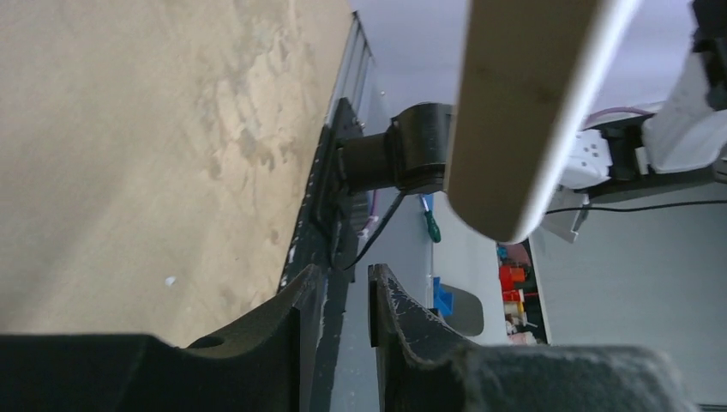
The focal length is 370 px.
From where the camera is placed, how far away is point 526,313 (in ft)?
9.02

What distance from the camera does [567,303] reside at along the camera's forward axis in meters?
2.71

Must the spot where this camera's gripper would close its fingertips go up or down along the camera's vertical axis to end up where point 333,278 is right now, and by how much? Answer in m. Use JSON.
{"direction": "down", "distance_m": 0.046}

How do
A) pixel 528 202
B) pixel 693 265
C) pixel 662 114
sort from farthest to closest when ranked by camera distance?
pixel 693 265, pixel 662 114, pixel 528 202

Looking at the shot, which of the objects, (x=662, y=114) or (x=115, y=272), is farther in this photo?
(x=662, y=114)

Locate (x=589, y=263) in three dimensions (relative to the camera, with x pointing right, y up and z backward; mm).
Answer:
(1670, -412, -2772)

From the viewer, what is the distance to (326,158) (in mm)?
406

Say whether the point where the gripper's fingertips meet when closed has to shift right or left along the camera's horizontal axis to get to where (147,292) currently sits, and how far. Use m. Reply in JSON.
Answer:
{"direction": "left", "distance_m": 0.106}

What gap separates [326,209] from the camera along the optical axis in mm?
377

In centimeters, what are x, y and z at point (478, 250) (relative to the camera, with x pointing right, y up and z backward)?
(85.2, -31.5, -286.1)

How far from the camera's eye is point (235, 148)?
0.27m

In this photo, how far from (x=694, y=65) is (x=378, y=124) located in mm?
423

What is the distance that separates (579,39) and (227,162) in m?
0.24

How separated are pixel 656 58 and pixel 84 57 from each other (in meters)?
0.72

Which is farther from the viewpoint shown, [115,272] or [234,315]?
[234,315]

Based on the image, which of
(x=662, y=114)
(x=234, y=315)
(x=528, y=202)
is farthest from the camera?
(x=662, y=114)

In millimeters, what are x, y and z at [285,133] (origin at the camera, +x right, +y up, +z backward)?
(-78, 70, -341)

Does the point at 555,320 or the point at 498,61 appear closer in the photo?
the point at 498,61

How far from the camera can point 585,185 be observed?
0.44 metres

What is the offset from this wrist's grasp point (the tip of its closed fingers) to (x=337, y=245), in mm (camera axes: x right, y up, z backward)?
(-26, -13, -248)

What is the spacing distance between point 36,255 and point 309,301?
4.76 inches

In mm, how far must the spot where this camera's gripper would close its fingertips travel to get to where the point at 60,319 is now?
120

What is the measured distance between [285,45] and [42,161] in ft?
0.86

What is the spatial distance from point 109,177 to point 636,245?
333.7 cm

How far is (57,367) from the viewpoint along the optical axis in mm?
31

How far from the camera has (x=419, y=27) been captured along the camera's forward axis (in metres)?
0.59

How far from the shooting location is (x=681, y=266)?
2.59m
